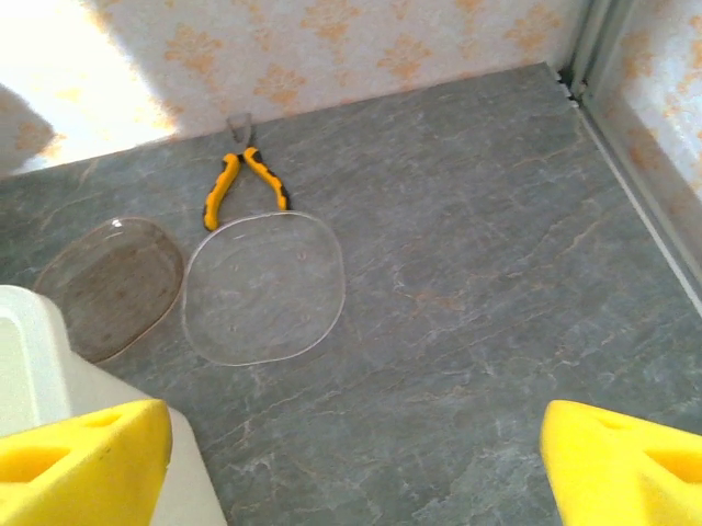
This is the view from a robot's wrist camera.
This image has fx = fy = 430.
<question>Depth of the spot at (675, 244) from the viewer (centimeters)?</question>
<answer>37.1 centimeters.</answer>
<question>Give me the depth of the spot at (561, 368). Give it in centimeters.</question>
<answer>32.2 centimeters.</answer>
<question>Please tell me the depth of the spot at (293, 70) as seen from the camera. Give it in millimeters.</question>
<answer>465 millimeters.</answer>
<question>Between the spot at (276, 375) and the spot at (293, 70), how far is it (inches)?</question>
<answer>12.7 inches.</answer>
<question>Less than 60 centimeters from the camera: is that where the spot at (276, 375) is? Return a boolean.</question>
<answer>True</answer>
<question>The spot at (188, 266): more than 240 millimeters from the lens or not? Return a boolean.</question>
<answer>True</answer>
